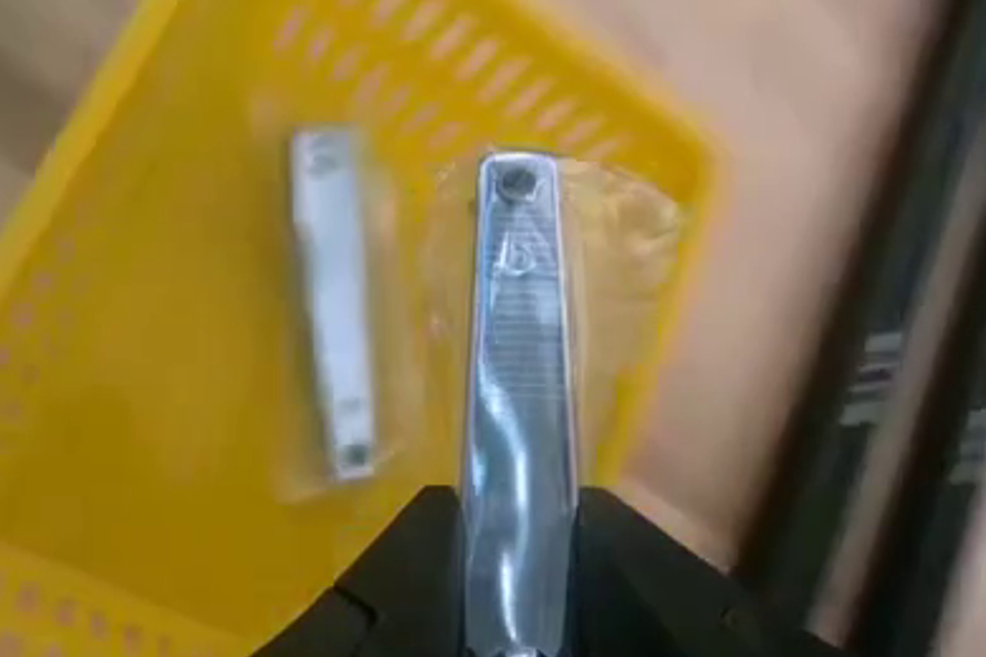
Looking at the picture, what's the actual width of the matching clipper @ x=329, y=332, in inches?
Somewhere near 0.6 inches.
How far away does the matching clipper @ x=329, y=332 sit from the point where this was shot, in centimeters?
It's about 19.2 centimeters away.
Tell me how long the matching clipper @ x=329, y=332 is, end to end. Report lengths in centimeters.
It measures roughly 8.5 centimeters.
